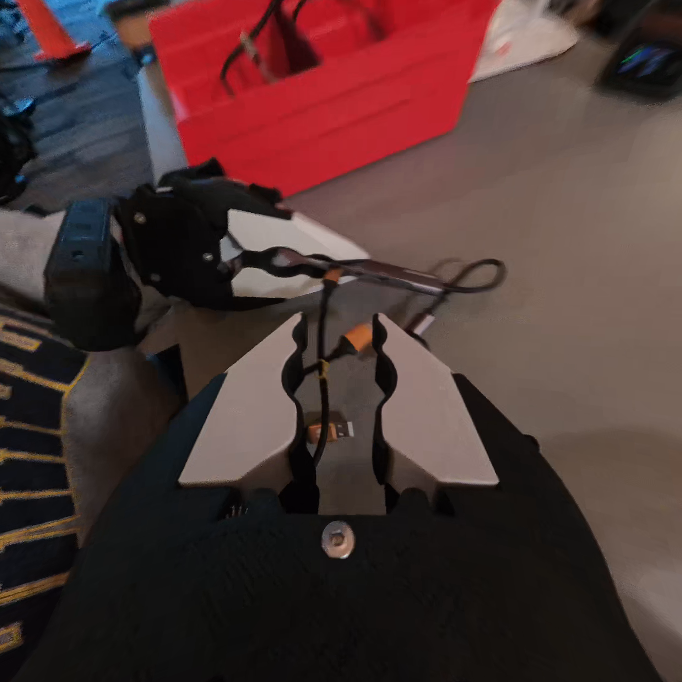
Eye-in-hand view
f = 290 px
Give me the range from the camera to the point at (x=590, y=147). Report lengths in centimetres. 29.2 centimetres
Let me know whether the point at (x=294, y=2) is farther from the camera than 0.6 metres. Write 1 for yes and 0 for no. 0
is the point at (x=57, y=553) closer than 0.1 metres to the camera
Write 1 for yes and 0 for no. 0
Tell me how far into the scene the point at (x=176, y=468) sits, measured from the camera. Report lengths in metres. 0.066 metres
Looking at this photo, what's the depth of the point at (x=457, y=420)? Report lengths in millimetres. 78 millimetres
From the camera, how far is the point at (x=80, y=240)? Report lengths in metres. 0.137 metres
